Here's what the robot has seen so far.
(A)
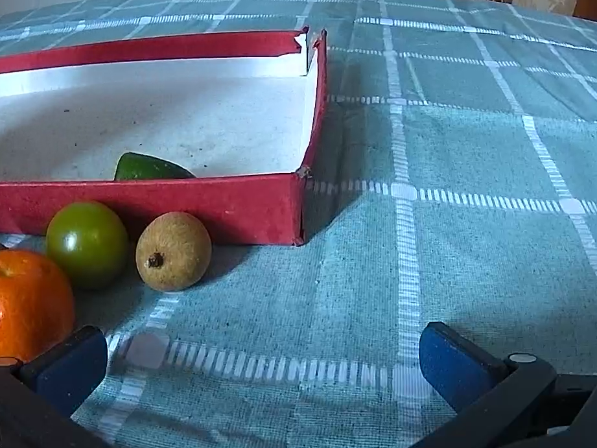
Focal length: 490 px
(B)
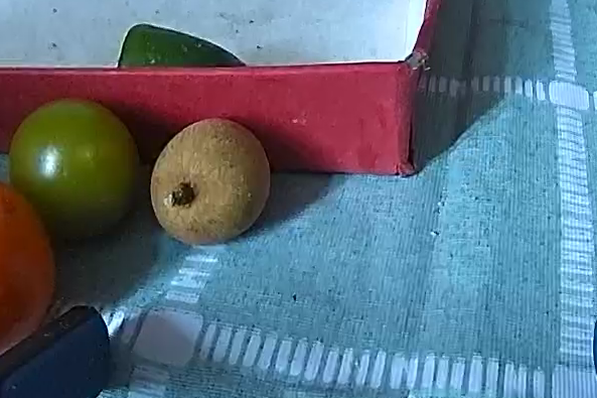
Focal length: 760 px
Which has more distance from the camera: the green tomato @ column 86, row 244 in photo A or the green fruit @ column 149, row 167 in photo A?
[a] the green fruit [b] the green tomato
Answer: [a] the green fruit
